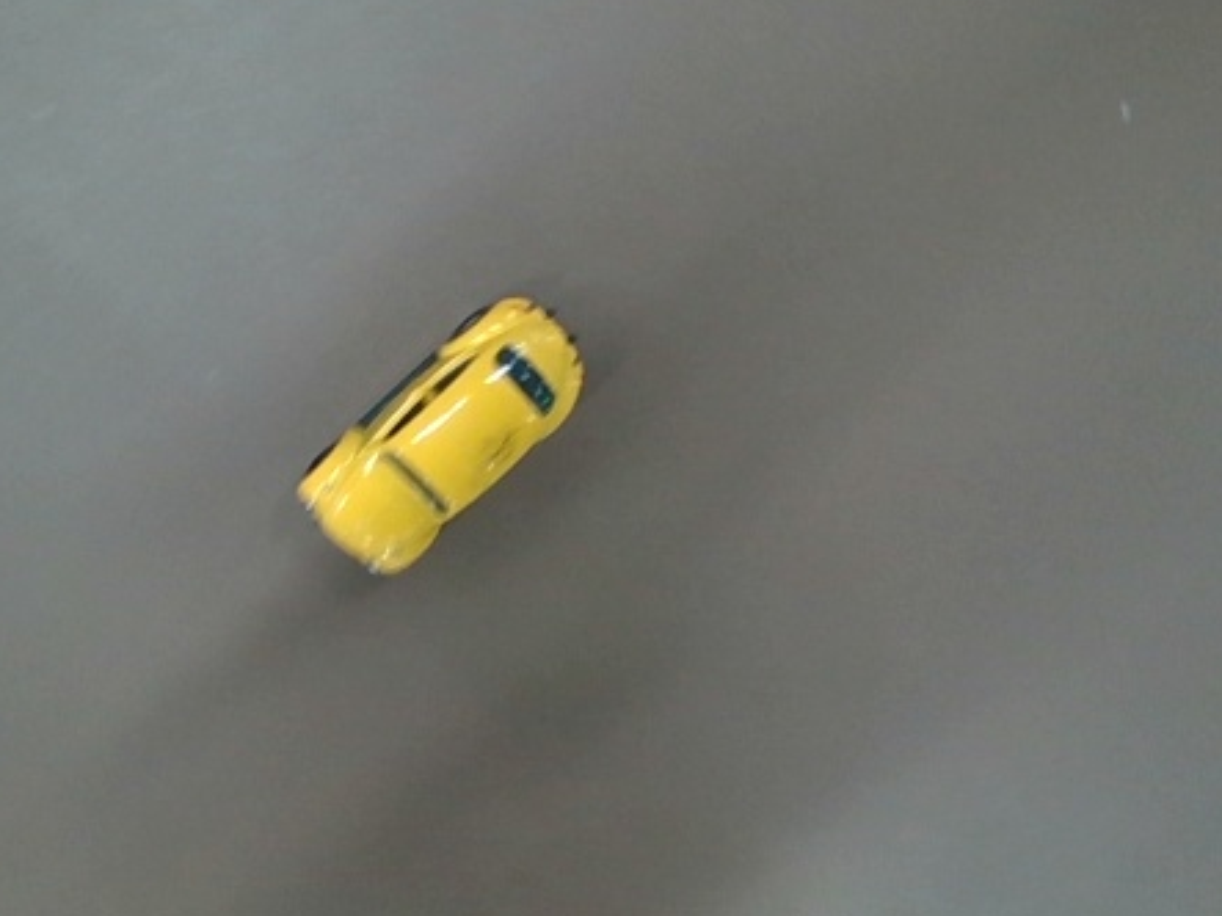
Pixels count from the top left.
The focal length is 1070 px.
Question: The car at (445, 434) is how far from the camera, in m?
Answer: It's about 0.345m away.

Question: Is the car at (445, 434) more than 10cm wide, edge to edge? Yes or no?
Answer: No.

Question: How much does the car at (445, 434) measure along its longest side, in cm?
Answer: 10.4cm, roughly.

